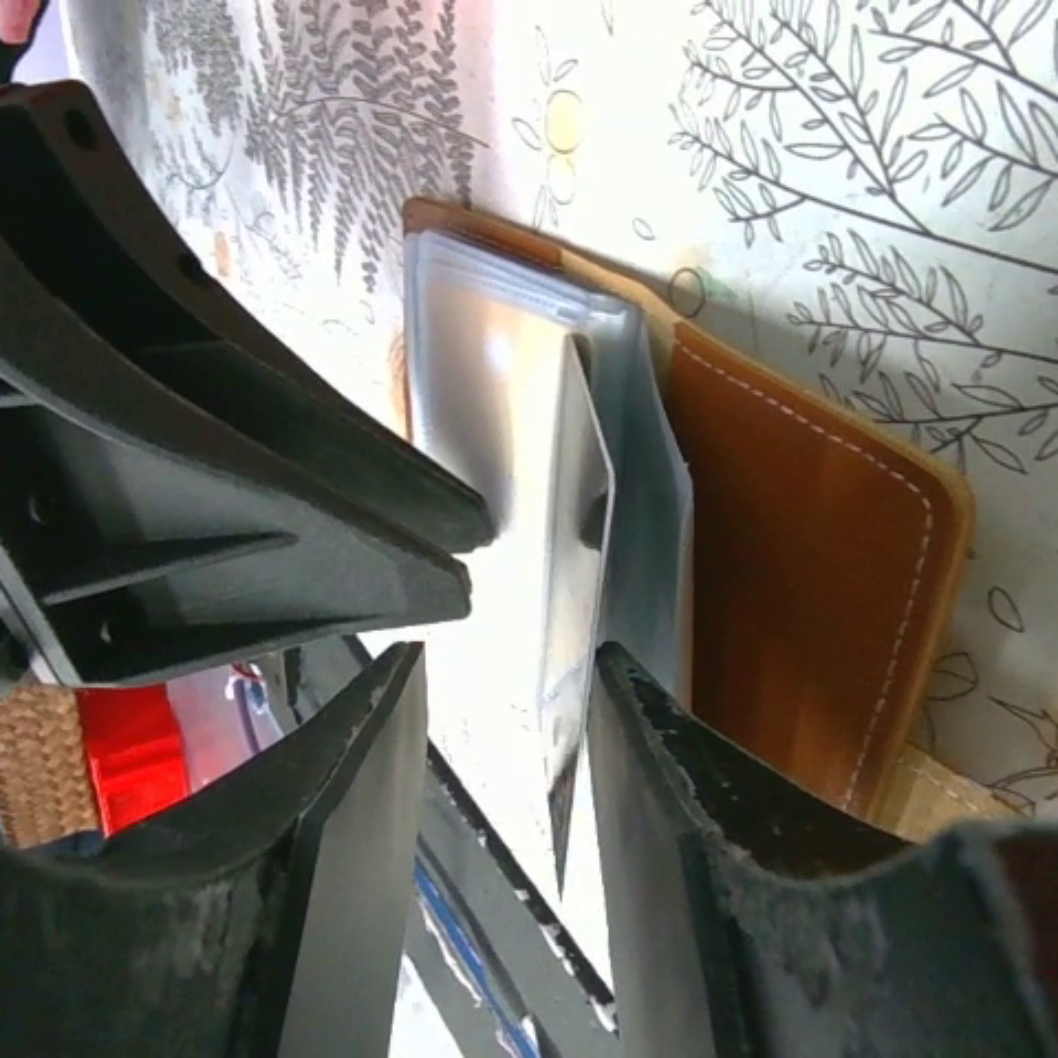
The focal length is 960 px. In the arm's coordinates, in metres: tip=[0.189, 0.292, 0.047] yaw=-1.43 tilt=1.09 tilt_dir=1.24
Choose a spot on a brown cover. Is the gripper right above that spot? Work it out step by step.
Brown cover: at (834, 512)
Where the gripper would land: (669, 602)
Offset right in the image ≈ 0.026 m
Offset up in the image ≈ 0.025 m
Image right, in the arm's axes = (cos(yaw), sin(yaw)) = (cos(-1.43), sin(-1.43)) = (0.140, -0.990)
Image up, in the arm's axes = (-sin(yaw), cos(yaw)) = (0.990, 0.140)
Move = offset right × image right + offset up × image up = 0.026 × (0.140, -0.990) + 0.025 × (0.990, 0.140) = (0.028, -0.022) m
Target = tip + move = (0.189, 0.292) + (0.028, -0.022) = (0.217, 0.270) m
Distance to move = √(0.028² + (-0.022)²) = 0.036 m
Lined up (within 0.02 m)? 0.036 ≥ 0.02, so no
